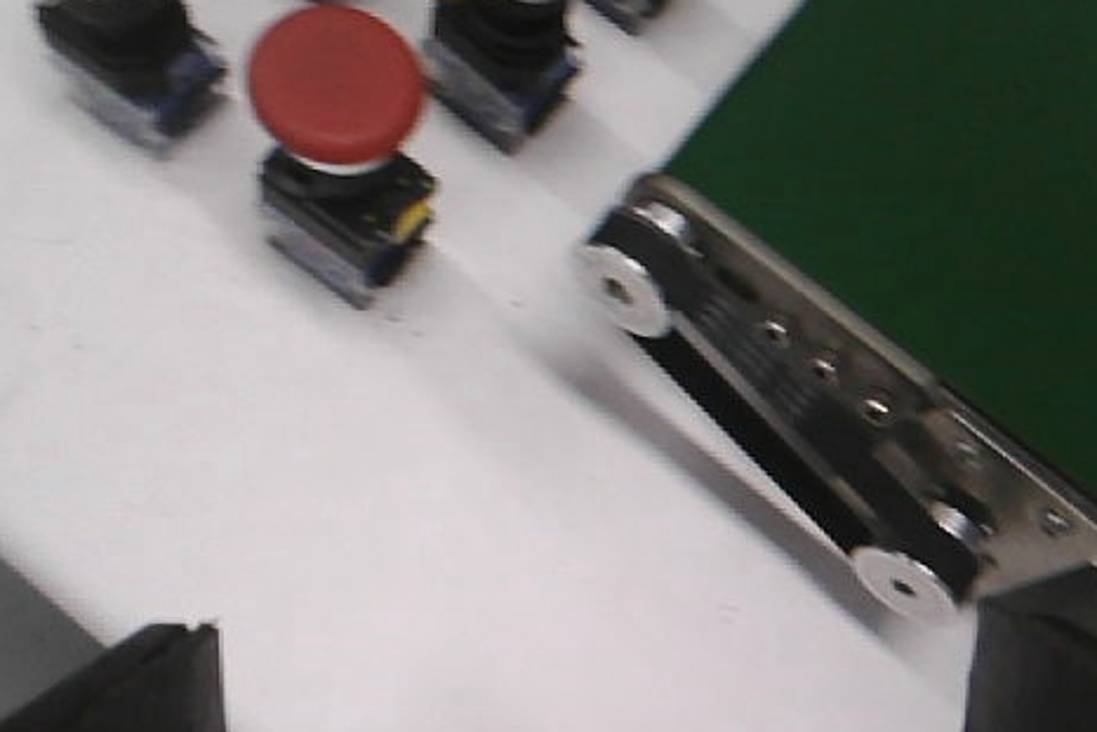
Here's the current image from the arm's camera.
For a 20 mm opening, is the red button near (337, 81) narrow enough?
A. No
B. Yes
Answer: A
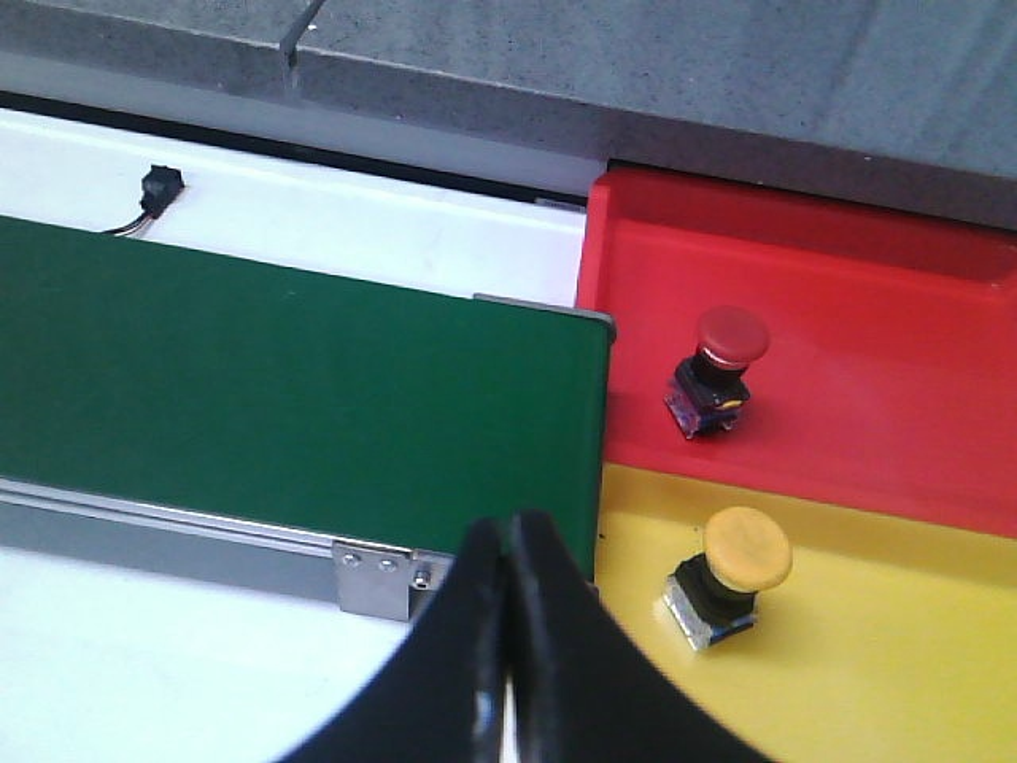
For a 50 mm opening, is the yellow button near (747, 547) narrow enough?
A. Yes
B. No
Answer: A
